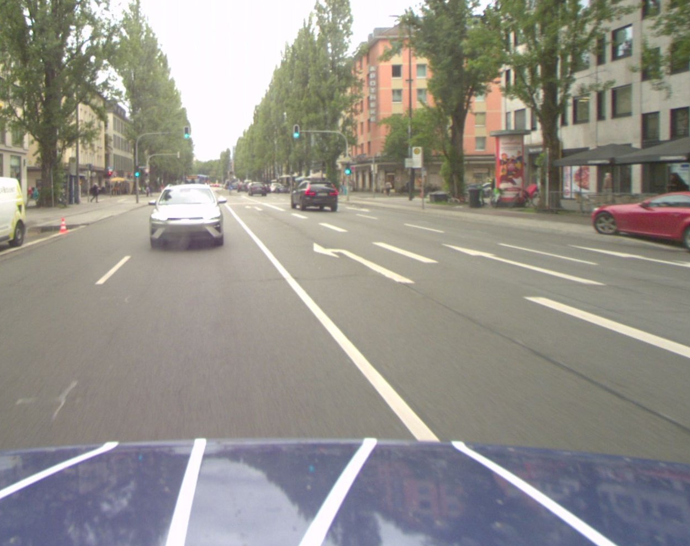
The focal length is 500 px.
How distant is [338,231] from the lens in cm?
1643

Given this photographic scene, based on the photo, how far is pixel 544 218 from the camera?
22835 millimetres

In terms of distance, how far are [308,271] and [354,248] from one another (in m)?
3.40

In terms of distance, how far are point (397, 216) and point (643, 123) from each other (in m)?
16.5

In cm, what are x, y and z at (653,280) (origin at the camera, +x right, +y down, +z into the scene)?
(477, -1, 1019)

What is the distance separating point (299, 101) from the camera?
248 feet

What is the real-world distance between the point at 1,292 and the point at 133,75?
217ft

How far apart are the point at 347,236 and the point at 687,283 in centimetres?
743

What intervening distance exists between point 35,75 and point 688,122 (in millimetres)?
35596

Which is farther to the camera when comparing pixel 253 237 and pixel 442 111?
pixel 442 111

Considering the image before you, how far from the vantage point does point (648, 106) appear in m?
31.4

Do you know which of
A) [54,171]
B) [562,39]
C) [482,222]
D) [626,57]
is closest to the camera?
[482,222]

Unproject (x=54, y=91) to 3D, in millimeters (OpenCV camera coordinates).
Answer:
(-16816, -10344, 25059)

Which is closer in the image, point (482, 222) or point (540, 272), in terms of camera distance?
point (540, 272)

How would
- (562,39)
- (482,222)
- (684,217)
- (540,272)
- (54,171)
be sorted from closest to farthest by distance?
(540,272), (684,217), (482,222), (562,39), (54,171)

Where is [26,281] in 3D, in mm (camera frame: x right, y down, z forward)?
(-5576, 268, 7868)

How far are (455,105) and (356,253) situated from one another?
24.5 metres

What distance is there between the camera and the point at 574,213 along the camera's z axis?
25876mm

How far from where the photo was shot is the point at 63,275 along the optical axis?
8.47 metres

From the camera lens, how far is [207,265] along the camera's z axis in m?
9.96

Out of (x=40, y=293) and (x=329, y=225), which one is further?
(x=329, y=225)

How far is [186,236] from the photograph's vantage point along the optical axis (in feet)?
35.6

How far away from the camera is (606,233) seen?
15667 mm
